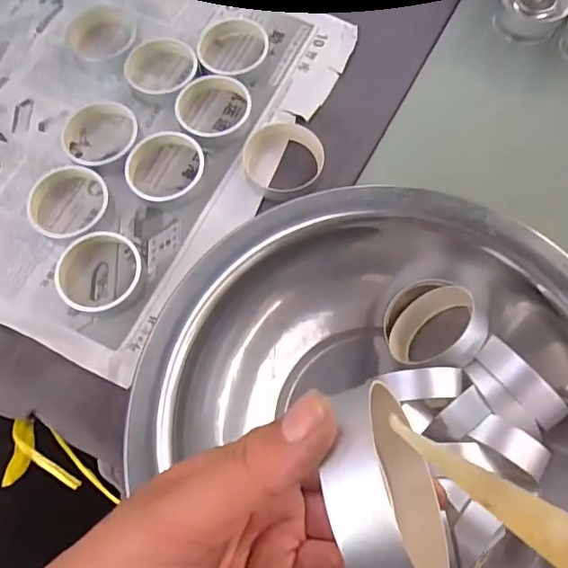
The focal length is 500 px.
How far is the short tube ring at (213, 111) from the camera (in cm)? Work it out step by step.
Endpoints: (174, 107), (251, 107)
Real size ≈ 6.6 cm
Size in the image = 251 − 174 = 77 px
Distance from the camera = focal length × real size ÷ size in the image = 500 × 6.6 ÷ 77 = 42.9 cm
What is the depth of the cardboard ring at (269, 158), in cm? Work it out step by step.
Endpoints: (241, 161), (325, 161)
Real size ≈ 6.9 cm
Size in the image = 325 − 241 = 84 px
Distance from the camera = focal length × real size ÷ size in the image = 500 × 6.9 ÷ 84 = 41.1 cm
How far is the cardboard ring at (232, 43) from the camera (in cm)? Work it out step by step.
Endpoints: (196, 48), (269, 48)
Real size ≈ 6.6 cm
Size in the image = 269 − 196 = 73 px
Distance from the camera = focal length × real size ÷ size in the image = 500 × 6.6 ÷ 73 = 45.2 cm
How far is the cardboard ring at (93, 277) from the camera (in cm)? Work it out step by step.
Endpoints: (54, 272), (142, 272)
Real size ≈ 6.8 cm
Size in the image = 142 − 54 = 88 px
Distance from the camera = focal length × real size ÷ size in the image = 500 × 6.8 ÷ 88 = 38.6 cm
